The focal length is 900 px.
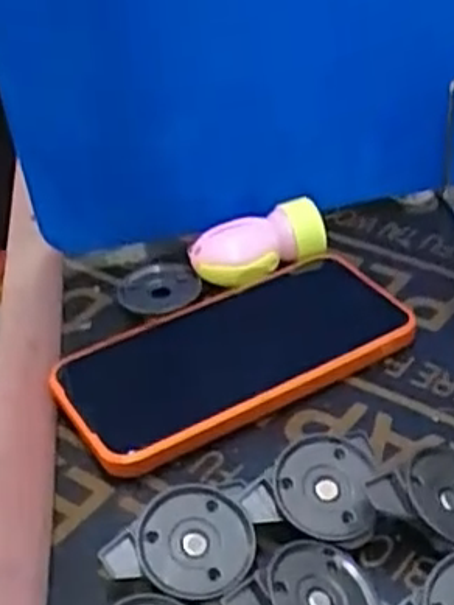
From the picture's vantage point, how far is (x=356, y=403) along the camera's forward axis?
402mm

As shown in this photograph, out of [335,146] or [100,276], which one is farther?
[100,276]

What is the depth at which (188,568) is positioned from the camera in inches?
12.69

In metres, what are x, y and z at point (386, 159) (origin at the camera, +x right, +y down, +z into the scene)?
(0.085, -0.076, 0.486)

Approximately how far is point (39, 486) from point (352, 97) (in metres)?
0.218

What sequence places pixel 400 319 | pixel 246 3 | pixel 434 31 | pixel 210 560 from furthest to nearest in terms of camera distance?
pixel 400 319 > pixel 434 31 > pixel 210 560 > pixel 246 3

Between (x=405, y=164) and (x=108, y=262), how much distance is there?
0.571ft

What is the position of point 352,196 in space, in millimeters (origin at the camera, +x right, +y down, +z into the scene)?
(71, -59, 512)

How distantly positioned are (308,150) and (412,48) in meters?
0.076

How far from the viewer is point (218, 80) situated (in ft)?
1.168

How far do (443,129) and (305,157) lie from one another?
0.269ft

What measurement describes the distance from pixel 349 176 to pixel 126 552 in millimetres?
247

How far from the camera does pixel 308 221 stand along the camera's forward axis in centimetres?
48.9

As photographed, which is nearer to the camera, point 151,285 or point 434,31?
point 434,31

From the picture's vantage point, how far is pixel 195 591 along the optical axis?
318mm

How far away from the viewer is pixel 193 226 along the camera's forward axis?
531mm

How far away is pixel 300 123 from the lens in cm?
41.7

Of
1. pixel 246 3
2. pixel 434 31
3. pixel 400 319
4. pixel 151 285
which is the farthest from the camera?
pixel 151 285

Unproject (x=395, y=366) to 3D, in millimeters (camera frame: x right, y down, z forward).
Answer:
(79, 30, 418)

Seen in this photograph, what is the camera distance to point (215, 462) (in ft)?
1.254

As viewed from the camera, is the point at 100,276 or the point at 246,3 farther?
the point at 100,276

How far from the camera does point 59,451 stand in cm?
40.0

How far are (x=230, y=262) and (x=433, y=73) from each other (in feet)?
0.442
